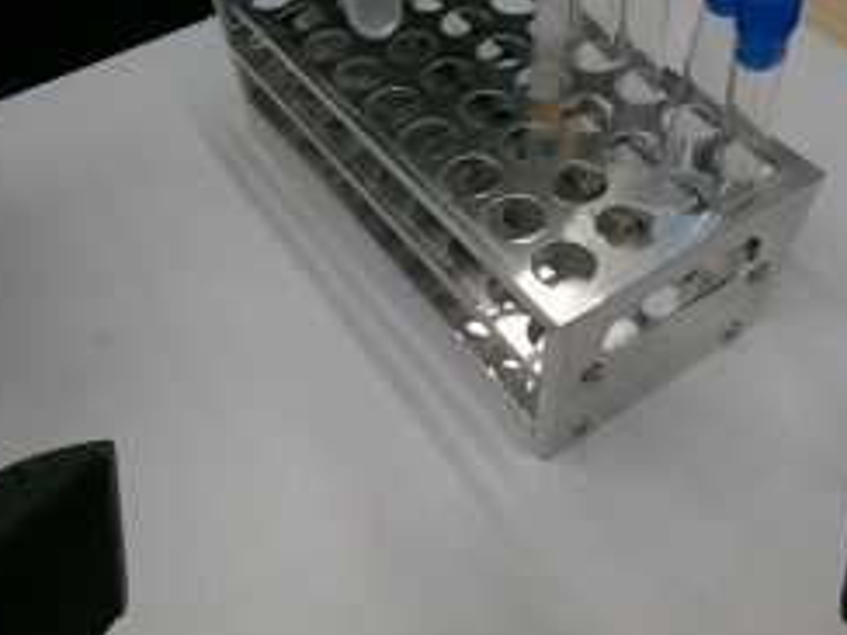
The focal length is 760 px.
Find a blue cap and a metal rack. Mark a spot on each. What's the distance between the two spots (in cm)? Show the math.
Blue cap: at (755, 29), depth ≈ 19.6 cm
Metal rack: at (591, 275), depth ≈ 21.2 cm
Difference in the image plane ≈ 7.3 cm
Depth difference = 21.2 − 19.6 = 1.6 cm
Straight-line distance = √(difference in the image plane² + depth difference²) = √(7.3² + 1.6²) = 7.5 cm
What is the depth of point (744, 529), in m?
0.244
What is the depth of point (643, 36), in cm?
24.8
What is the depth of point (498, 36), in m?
0.277
